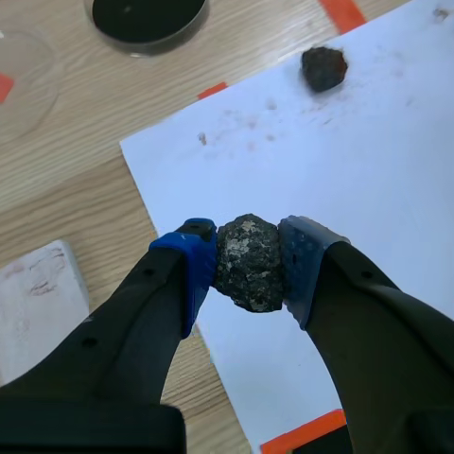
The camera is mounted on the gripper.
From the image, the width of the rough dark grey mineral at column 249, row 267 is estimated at 2cm.
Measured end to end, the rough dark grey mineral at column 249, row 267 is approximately 3cm.
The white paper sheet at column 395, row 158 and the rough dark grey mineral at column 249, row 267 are 15cm apart.
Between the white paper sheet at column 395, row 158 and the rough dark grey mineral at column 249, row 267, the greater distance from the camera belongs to the white paper sheet.
